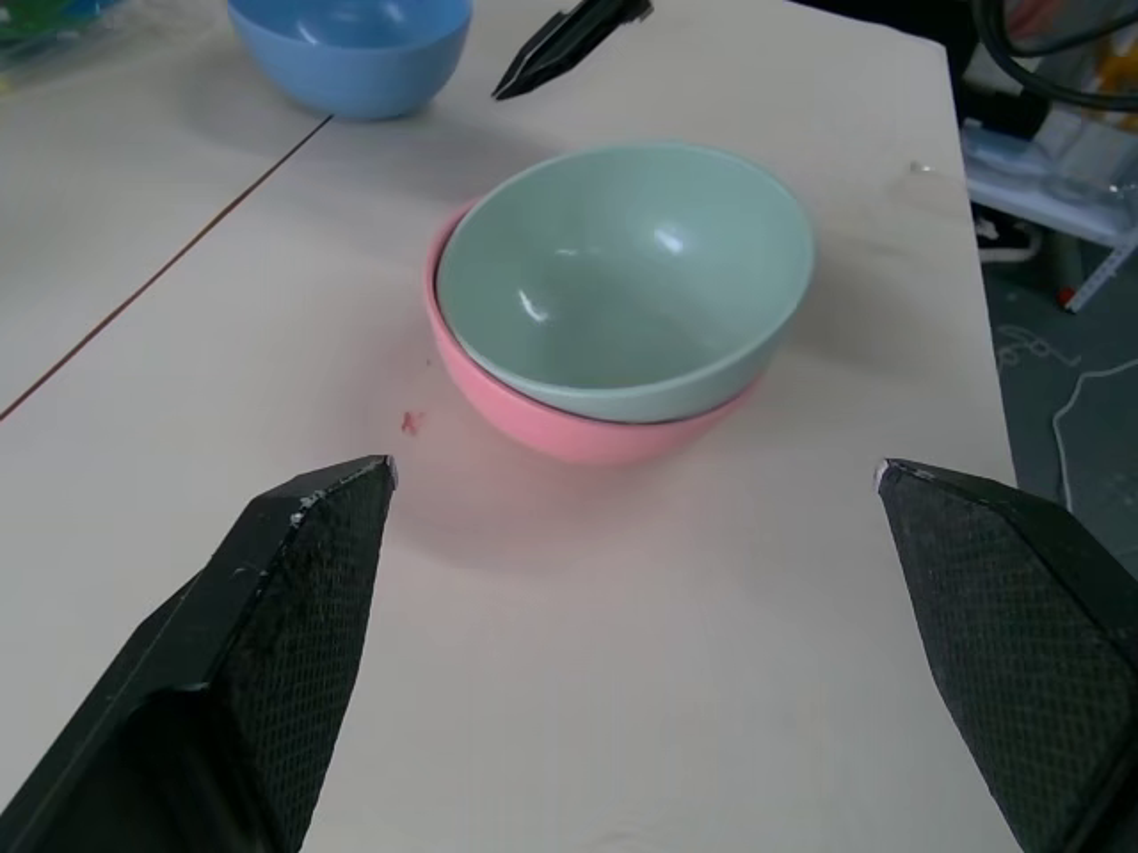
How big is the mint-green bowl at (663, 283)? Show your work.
Actual size ≈ 12.9 cm
Opposite edges: (438, 283), (808, 283)
Apparent size = 808 - 438 = 370 px
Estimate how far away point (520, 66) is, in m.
0.34
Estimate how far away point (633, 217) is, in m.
0.30
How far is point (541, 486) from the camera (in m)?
0.26
